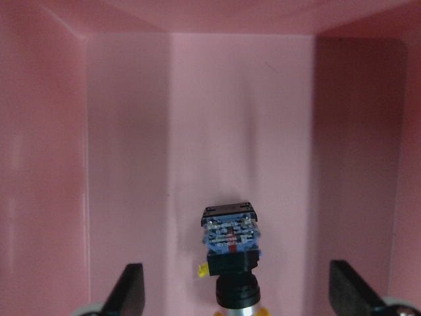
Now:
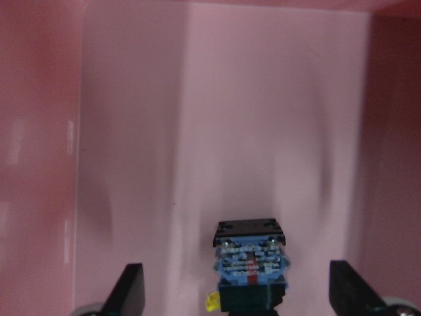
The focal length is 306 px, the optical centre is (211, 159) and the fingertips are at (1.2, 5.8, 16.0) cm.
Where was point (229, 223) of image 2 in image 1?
[213, 207]
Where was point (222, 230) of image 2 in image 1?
[207, 212]
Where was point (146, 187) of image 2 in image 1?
[144, 183]
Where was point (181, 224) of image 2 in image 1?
[175, 211]
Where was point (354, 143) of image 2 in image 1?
[308, 140]
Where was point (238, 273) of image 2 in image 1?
[221, 244]
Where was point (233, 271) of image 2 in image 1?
[217, 242]
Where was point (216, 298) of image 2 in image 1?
[205, 266]
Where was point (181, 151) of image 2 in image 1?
[172, 152]
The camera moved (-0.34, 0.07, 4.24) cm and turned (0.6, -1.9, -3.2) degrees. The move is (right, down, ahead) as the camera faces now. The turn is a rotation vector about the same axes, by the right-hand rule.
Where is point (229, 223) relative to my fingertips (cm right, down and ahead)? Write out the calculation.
Same point in image 1: (213, 207)
Lens distortion: small
Corrected for the turn = (213, 207) rotated by (-0.6, 1.9, 3.2) degrees = (220, 211)
Parallax in y = 211 - 223 = -12 px
Pixels from centre = 211 - 159 = 52 px
Depth = (focal length * move down - pixels from centre * move ahead) / parallax = (306 * 0.07 - 52 * 4.24) / (-12) = (21.42 - 220.48) / (-12) = -199.06 / (-12) = 16.6 cm
Right of the camera = (x - centre x) * depth / focal length = (229 - 211) * 16.6 / 306 = 1.0 cm
Down from the camera = (y - centre y) * depth / focal length = (223 - 159) * 16.6 / 306 = 3.5 cm
Offset = (right, down, depth) - fingertips = (1.0, 3.5, 16.6) - (1.2, 5.8, 16.0) = (-0.2, -2.3, 0.6) cm
Between the fingers? no
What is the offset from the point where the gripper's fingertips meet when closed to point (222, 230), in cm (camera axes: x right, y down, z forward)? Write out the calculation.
Same point in image 1: (207, 212)
Lens distortion: small, but the point shifts too little to triangulate reliably
Estimated depth ~ 15.7 cm
Right of the camera = (x - centre x) * depth / focal length = (222 - 211) * 15.7 / 306 = 0.6 cm
Down from the camera = (y - centre y) * depth / focal length = (230 - 159) * 15.7 / 306 = 3.6 cm
Offset = (right, down, depth) - fingertips = (0.6, 3.6, 15.7) - (1.2, 5.8, 16.0) = (-0.6, -2.2, -0.3) cm
Between the fingers? no
